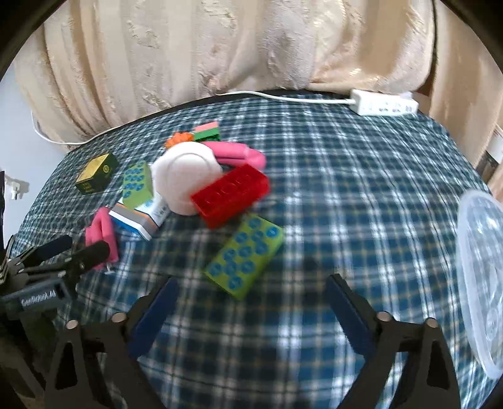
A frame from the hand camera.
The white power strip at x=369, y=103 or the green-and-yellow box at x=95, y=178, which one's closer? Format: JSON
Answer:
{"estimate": "green-and-yellow box"}
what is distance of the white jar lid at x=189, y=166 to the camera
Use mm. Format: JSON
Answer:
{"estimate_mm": 159}
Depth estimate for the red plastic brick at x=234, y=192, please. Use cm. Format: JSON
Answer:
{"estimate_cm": 16.2}
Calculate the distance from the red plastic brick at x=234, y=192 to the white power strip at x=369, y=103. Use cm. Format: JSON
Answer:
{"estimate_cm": 30.7}
